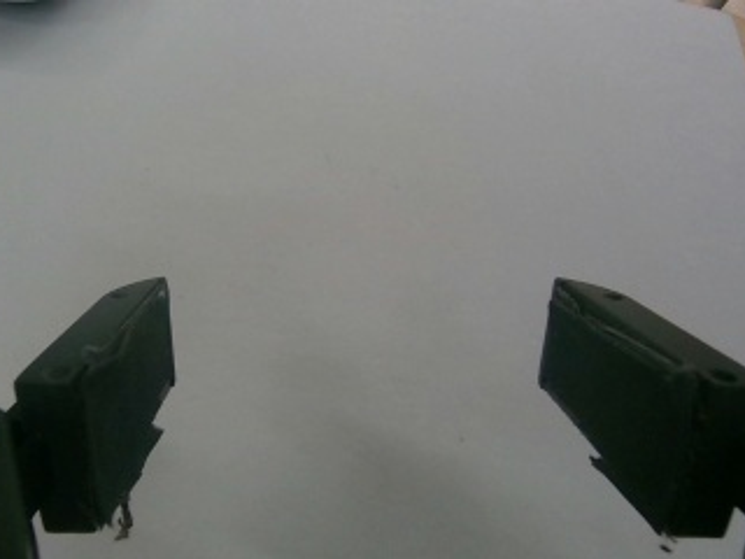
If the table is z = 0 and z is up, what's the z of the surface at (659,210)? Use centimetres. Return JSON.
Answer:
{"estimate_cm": 0.0}
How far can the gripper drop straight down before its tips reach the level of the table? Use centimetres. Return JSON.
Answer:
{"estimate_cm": 4.3}
